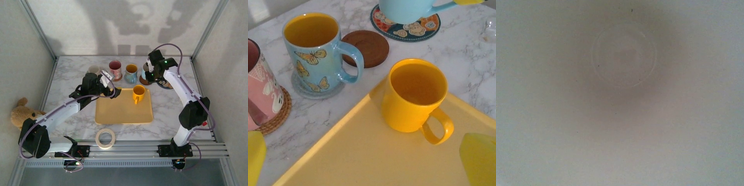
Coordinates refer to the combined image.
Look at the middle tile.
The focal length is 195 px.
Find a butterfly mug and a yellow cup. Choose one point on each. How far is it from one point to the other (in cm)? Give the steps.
Butterfly mug: at (314, 51), depth ≈ 27.0 cm
Yellow cup: at (413, 95), depth ≈ 34.6 cm
Offset in the image plane ≈ 17.2 cm
Depth offset = 34.6 - 27.0 = 7.6 cm
Distance = sqrt(offset in the image plane^2 + depth offset^2) = sqrt(17.2^2 + 7.6^2) = 18.8 cm
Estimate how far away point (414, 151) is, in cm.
30.2
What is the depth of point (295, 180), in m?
0.27
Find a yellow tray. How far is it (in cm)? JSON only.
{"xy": [351, 173], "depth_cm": 28.2}
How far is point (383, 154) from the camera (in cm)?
29.8
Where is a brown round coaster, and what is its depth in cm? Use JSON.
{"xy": [366, 48], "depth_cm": 43.0}
